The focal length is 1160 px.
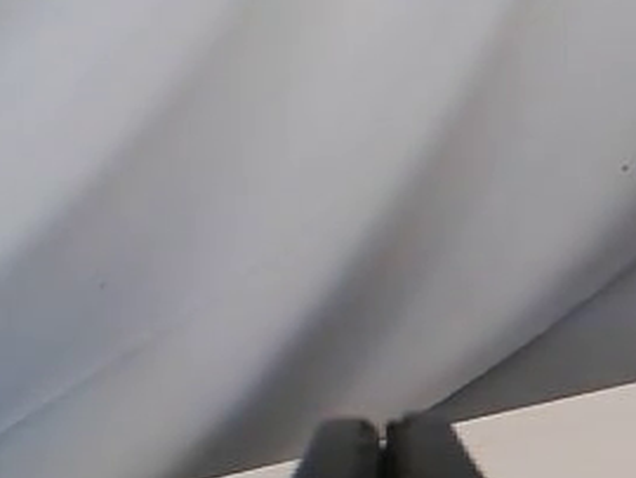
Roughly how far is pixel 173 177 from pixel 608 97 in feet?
0.858

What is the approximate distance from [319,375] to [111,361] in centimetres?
13.0

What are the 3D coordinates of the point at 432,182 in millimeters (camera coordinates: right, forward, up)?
(69, 696, 34)

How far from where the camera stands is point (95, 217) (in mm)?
689

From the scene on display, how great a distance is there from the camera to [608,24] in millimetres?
663

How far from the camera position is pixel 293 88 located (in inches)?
26.39

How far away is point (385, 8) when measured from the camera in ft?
2.150

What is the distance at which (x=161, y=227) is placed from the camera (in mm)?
697

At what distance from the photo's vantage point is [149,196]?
0.688 meters

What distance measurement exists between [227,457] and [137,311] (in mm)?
117

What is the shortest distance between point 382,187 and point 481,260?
0.082 meters

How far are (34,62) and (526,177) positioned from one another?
29.5cm

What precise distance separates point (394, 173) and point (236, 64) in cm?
11.3

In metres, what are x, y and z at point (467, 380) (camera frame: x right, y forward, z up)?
(0.098, 0.753, -0.092)

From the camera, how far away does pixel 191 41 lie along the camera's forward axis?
2.154ft

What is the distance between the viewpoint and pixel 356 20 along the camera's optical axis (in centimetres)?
65.8

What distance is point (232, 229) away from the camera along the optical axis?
70.1 centimetres

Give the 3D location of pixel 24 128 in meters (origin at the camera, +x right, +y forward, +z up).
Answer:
(-0.166, 0.667, 0.063)
